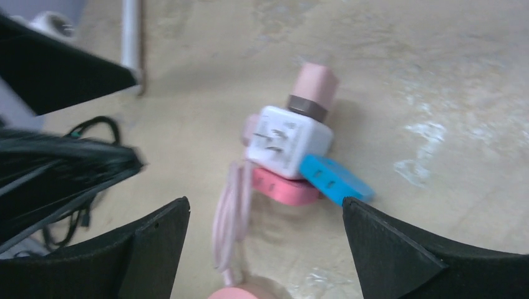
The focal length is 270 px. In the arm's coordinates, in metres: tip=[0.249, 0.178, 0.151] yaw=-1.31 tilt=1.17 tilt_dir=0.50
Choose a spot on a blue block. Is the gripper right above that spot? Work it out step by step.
Blue block: at (322, 170)
Going straight down, the gripper lands at: (336, 215)
Error right in the image ≈ 0.011 m, after correcting for the viewing angle (in raw pixels, the point is left of the landing spot)
Error up in the image ≈ 0.029 m
Image right, in the arm's axes = (cos(yaw), sin(yaw)) = (cos(-1.31), sin(-1.31)) = (0.258, -0.966)
Image up, in the arm's axes = (-sin(yaw), cos(yaw)) = (0.966, 0.258)
Move = error right × image right + error up × image up = 0.011 × (0.258, -0.966) + 0.029 × (0.966, 0.258) = (0.031, -0.003) m
Goal = tip + move = (0.249, 0.178) + (0.031, -0.003) = (0.280, 0.175) m
Distance to move = √(0.031² + (-0.003)²) = 0.031 m
Lined up (within 0.02 m)? 0.031 ≥ 0.02, so no
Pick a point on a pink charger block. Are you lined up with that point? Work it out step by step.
Pink charger block: at (291, 192)
Going straight down, the gripper lands at: (336, 215)
Error right in the image ≈ -0.018 m
Error up in the image ≈ 0.015 m
Image right, in the arm's axes = (cos(yaw), sin(yaw)) = (cos(-1.31), sin(-1.31)) = (0.258, -0.966)
Image up, in the arm's axes = (-sin(yaw), cos(yaw)) = (0.966, 0.258)
Move = error right × image right + error up × image up = -0.018 × (0.258, -0.966) + 0.015 × (0.966, 0.258) = (0.010, 0.021) m
Goal = tip + move = (0.249, 0.178) + (0.010, 0.021) = (0.259, 0.199) m
Distance to move = √(0.010² + 0.021²) = 0.023 m
Lined up (within 0.02 m)? 0.023 ≥ 0.02, so no
